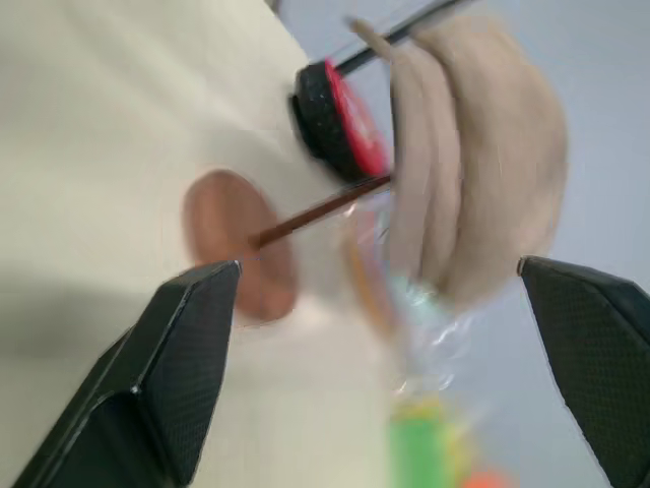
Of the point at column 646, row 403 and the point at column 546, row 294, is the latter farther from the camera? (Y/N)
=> Y.
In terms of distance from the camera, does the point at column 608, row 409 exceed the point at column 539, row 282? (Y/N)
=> N.
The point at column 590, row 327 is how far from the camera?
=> ~74 millimetres.
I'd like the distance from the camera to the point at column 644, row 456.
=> ~63 millimetres.
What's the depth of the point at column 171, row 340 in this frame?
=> ~63 millimetres.
